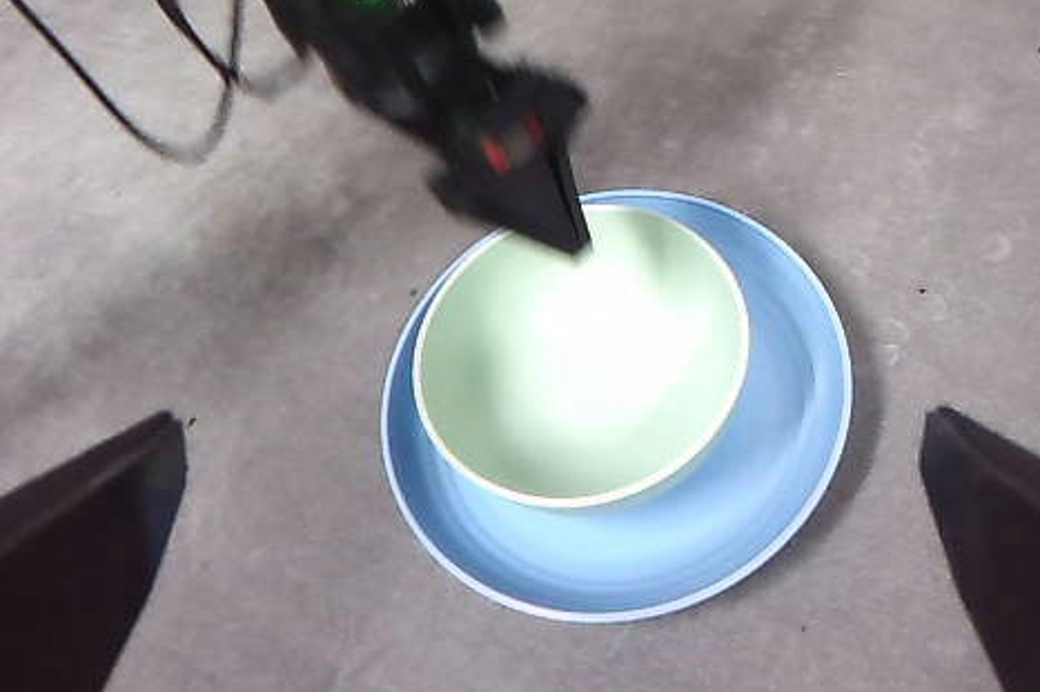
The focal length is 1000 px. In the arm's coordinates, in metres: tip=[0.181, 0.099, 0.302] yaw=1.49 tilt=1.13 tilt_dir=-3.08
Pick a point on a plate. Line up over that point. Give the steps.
Plate: pixel (782, 428)
Going straight down, the gripper lands: below the picture
Error right in the picture ≈ 0.022 m
Error up in the picture ≈ 0.153 m
Picture right, in the arm's axes = (cos(yaw), sin(yaw)) = (cos(1.49), sin(1.49)) = (0.081, 0.997)
Picture up, in the arm's axes = (-sin(yaw), cos(yaw)) = (-0.997, 0.081)
Move = error right × picture right + error up × picture up = 0.022 × (0.081, 0.997) + 0.153 × (-0.997, 0.081) = (-0.151, 0.034) m
New position = tip + move = (0.181, 0.099) + (-0.151, 0.034) = (0.030, 0.133) m
Length of the move = √((-0.151)² + 0.034²) = 0.155 m
Lined up already (within 0.02 m)? 0.155 ≥ 0.02, so no
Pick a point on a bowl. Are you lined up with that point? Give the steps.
Bowl: pixel (580, 352)
Going straight down, the gripper lands: below the picture
Error right in the picture ≈ -0.060 m
Error up in the picture ≈ 0.192 m
Picture right, in the arm's axes = (cos(yaw), sin(yaw)) = (cos(1.49), sin(1.49)) = (0.081, 0.997)
Picture up, in the arm's axes = (-sin(yaw), cos(yaw)) = (-0.997, 0.081)
Move = error right × picture right + error up × picture up = -0.060 × (0.081, 0.997) + 0.192 × (-0.997, 0.081) = (-0.196, -0.044) m
New position = tip + move = (0.181, 0.099) + (-0.196, -0.044) = (-0.015, 0.055) m
Length of the move = √((-0.196)² + (-0.044)²) = 0.201 m
Lined up (within 0.02 m)? 0.201 ≥ 0.02, so no
